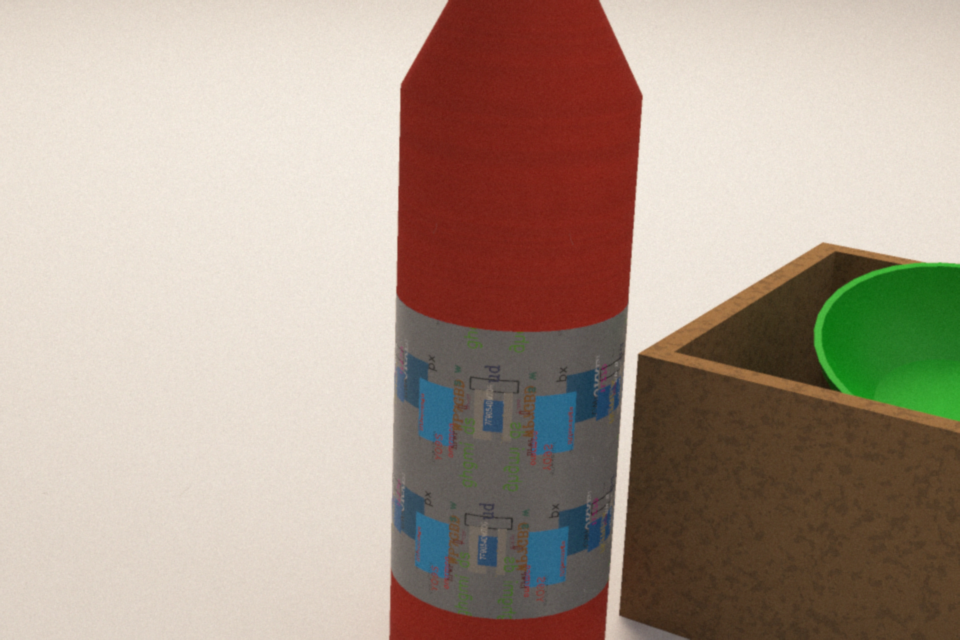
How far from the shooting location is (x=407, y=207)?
0.595 meters

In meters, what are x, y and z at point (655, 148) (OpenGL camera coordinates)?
(0.161, 0.158, -1.521)

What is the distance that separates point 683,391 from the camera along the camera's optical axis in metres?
0.662

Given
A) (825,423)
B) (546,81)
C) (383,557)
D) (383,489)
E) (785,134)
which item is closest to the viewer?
(546,81)

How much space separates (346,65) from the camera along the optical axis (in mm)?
1842

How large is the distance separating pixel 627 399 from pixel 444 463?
34.6cm

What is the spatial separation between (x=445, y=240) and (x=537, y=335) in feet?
0.153

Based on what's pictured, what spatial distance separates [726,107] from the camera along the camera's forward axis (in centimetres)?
170.4

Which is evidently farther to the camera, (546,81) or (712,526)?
(712,526)

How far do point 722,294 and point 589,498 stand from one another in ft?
1.730

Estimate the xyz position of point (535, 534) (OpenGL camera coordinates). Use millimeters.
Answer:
(21, -79, -613)

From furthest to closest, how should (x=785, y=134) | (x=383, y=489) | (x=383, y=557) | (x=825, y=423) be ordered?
(x=785, y=134)
(x=383, y=489)
(x=383, y=557)
(x=825, y=423)

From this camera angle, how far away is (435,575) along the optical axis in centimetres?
62.6

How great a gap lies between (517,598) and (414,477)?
0.059 m

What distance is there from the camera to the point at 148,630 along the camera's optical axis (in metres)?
0.683

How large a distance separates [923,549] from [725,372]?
10.0cm

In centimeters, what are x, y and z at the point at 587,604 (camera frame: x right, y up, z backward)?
(4.1, -11.0, -63.9)

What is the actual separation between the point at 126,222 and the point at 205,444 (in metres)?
0.418

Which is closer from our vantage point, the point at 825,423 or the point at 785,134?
the point at 825,423

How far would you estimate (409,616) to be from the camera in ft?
2.108

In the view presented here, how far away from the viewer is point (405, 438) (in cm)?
62.3

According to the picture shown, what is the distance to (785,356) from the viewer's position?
0.786 meters

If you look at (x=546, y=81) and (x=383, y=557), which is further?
(x=383, y=557)
